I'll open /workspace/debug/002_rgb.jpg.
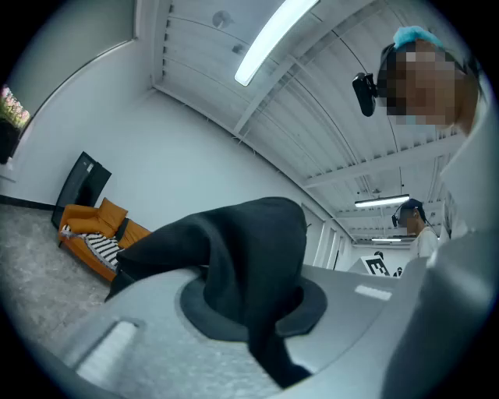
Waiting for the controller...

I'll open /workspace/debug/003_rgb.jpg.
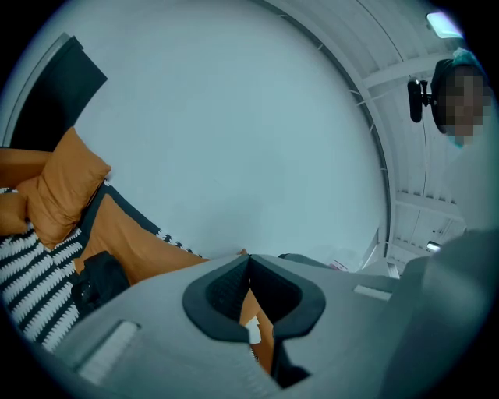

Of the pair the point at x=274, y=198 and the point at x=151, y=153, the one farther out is the point at x=274, y=198.
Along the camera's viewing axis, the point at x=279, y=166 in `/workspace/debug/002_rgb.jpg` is 2.37 m out.
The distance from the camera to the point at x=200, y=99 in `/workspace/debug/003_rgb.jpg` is 0.46 m.
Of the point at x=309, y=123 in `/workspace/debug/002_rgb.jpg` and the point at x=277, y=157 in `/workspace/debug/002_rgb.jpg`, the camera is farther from the point at x=277, y=157 in `/workspace/debug/002_rgb.jpg`.
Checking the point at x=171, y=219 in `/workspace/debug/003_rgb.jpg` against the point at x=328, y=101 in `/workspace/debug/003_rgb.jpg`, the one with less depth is the point at x=171, y=219 in `/workspace/debug/003_rgb.jpg`.
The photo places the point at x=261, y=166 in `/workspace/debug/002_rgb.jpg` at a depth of 2.38 m.
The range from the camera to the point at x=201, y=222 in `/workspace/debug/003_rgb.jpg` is 0.57 m.
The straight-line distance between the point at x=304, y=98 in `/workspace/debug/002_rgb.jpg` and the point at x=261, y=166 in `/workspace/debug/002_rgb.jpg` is 1.45 m.
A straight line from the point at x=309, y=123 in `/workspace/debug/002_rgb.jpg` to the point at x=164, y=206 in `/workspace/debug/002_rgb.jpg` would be 2.46 m long.
